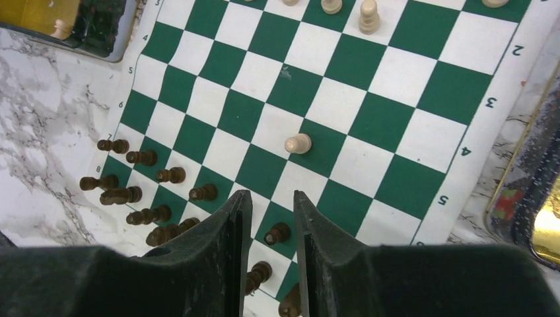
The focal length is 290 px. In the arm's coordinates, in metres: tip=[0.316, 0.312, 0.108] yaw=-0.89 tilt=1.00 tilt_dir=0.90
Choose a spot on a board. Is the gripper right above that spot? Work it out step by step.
Board: pixel (253, 72)
Where the gripper would land: (310, 193)
Error right in the image: about -0.047 m
Error up in the image: about 0.105 m
Image right, in the arm's axes = (cos(yaw), sin(yaw)) = (cos(-0.89), sin(-0.89)) = (0.629, -0.777)
Image up, in the arm's axes = (-sin(yaw), cos(yaw)) = (0.777, 0.629)
Move = error right * image right + error up * image up = -0.047 * (0.629, -0.777) + 0.105 * (0.777, 0.629) = (0.052, 0.103) m
Target = tip + move = (0.316, 0.312) + (0.052, 0.103) = (0.368, 0.415) m
Length of the move = sqrt(0.052^2 + 0.103^2) = 0.115 m
Lined up (within 0.02 m)? 0.115 >= 0.02, so no
